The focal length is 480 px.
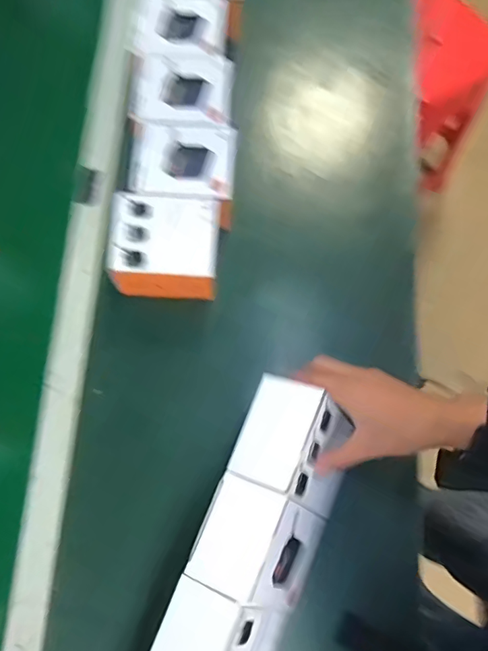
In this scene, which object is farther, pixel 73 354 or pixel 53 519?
pixel 73 354

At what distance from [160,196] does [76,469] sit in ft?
1.075

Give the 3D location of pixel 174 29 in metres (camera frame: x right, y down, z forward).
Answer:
(-0.091, -0.360, 0.655)

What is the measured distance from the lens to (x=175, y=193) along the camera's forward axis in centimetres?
57.3

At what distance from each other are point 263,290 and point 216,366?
114 mm

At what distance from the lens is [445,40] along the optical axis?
1.166 metres

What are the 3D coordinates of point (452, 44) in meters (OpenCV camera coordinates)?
(0.443, -0.592, 1.180)

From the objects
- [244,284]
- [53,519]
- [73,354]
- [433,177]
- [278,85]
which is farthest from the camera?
[433,177]

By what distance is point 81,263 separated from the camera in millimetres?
594

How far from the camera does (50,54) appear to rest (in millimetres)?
914

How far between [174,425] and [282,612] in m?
0.253

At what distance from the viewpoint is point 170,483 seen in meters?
0.566

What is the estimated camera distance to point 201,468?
587 mm

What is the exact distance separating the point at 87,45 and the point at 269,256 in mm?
548

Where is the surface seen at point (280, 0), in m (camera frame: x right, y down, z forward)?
(0.049, -0.474, 0.803)

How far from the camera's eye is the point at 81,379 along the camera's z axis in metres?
0.561

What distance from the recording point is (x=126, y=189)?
0.571 meters

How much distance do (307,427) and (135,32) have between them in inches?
20.98

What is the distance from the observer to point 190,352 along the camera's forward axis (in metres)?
0.617

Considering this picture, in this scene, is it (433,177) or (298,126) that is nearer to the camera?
(298,126)

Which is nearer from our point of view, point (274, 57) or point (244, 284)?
point (244, 284)

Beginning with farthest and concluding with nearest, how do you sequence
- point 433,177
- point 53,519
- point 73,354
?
point 433,177, point 73,354, point 53,519

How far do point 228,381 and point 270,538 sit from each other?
0.263 m
